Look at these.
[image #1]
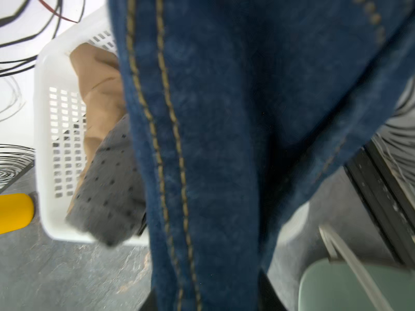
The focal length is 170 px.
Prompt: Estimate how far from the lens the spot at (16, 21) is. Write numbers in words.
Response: Twenty-three centimetres.

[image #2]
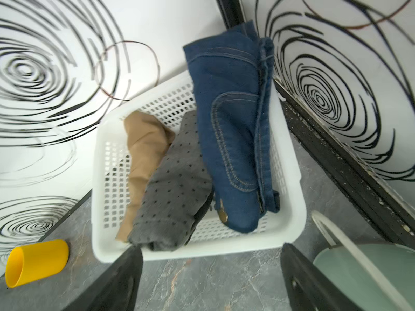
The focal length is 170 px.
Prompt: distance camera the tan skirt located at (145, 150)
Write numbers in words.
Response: Thirty-five centimetres.

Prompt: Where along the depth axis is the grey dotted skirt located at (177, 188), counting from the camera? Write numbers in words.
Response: Twenty-six centimetres.

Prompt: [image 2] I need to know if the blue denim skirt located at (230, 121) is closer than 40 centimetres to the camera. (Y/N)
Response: Y.

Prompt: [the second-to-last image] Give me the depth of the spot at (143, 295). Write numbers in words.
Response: Thirty-two centimetres.

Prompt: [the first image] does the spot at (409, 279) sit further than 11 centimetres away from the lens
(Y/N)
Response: Y.

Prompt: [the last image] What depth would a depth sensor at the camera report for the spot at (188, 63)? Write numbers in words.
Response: Twenty-four centimetres.

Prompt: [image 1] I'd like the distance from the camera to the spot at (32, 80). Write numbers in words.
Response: Thirty centimetres.

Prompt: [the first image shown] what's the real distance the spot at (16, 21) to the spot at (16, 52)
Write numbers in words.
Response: Five centimetres.

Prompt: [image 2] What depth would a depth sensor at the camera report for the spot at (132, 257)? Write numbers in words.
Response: Nine centimetres.

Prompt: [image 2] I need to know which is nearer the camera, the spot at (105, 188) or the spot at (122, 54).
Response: The spot at (122, 54).

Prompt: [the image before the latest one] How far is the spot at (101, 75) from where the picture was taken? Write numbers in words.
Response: Twenty-six centimetres.

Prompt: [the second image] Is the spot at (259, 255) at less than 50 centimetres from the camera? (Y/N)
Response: Y.

